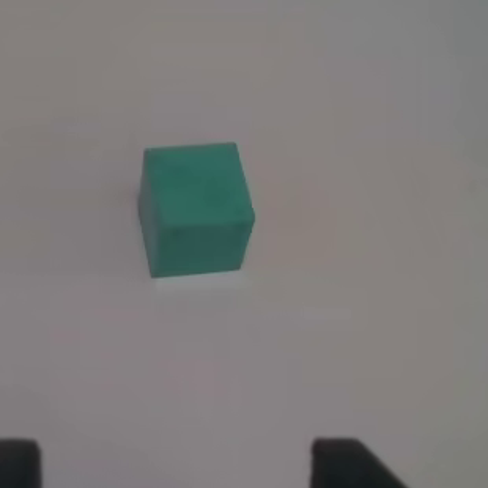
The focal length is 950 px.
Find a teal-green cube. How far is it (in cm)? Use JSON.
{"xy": [194, 205], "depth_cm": 37.5}
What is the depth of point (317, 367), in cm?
39.0
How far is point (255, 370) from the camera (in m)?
0.388
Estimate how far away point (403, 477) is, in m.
0.366
